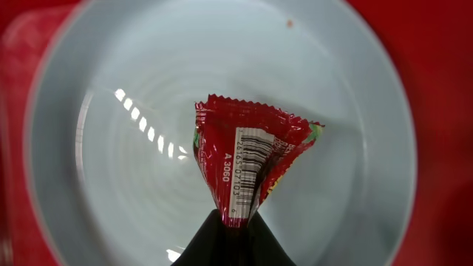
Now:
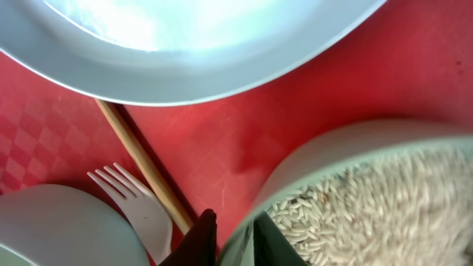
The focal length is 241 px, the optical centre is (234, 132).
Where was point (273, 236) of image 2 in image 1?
on the gripper
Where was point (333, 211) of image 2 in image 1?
out of view
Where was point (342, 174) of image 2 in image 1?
out of view
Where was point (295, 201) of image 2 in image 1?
out of view
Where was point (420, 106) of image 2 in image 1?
out of view
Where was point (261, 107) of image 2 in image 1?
out of view
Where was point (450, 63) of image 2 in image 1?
out of view
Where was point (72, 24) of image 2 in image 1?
[118, 255]
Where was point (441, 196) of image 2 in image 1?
out of view
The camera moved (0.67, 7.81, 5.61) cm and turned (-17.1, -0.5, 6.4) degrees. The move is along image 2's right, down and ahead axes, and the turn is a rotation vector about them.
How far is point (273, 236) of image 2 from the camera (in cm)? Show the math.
Match in image 1: it moves with the camera, so can't triangulate
Estimated depth: about 6.9 cm
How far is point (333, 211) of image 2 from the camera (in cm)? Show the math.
Match in image 1: out of view, so can't triangulate
Estimated depth: about 9.5 cm
